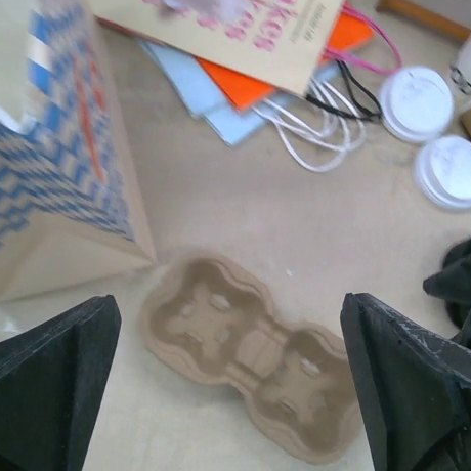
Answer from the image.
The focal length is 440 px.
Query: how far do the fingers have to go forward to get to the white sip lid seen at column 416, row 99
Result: Measured along the approach axis, the fingertips are short of the white sip lid seen at column 416, row 99 by 371 mm.
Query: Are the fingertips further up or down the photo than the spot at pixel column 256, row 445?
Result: In the photo, the fingertips appear further up.
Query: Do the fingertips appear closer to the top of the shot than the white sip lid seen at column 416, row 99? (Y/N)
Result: N.
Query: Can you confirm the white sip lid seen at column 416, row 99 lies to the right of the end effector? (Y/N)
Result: Y
